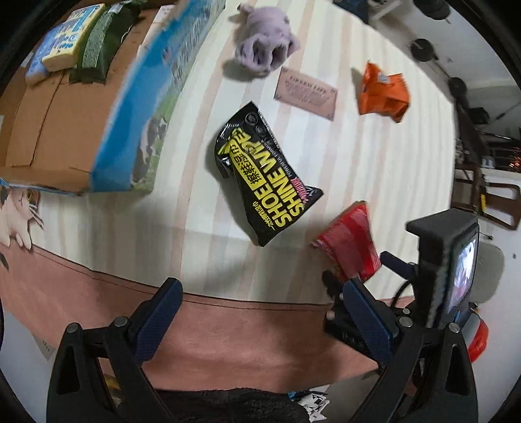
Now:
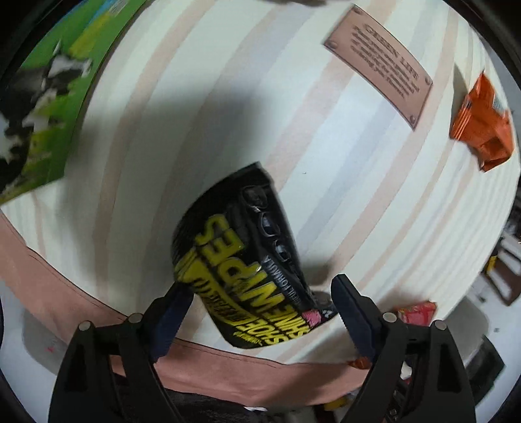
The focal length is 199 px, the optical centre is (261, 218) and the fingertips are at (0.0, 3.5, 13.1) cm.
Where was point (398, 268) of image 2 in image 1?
[362, 199]
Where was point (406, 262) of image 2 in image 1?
[366, 192]
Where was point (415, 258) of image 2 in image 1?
[371, 189]
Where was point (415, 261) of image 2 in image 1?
[373, 192]
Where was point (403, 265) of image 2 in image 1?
[365, 195]
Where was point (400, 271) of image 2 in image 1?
[365, 200]
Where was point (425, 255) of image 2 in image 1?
[380, 187]
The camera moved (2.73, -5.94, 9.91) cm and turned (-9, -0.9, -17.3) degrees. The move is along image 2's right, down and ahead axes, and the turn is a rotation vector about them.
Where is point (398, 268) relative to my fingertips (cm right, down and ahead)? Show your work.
Match in image 1: (362, 199)
Lens distortion: too large to triangulate
Depth ~ 13.7 cm
Right of the camera ~ 11.8 cm
Down from the camera ~ 4.3 cm
Offset = (right, down, depth) - fingertips = (11.8, 4.3, 13.7) - (0.0, 3.5, 13.1) = (11.8, 0.8, 0.6) cm
If I closed now, would that point be between the fingertips? no
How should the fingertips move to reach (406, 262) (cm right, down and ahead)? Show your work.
Match in image 1: (366, 192)
Lens distortion: too large to triangulate
Depth ~ 13.6 cm
Right of the camera ~ 12.6 cm
Down from the camera ~ 3.8 cm
Offset = (right, down, depth) - fingertips = (12.6, 3.8, 13.6) - (0.0, 3.5, 13.1) = (12.6, 0.3, 0.5) cm
If I closed now, would that point be between the fingertips? no
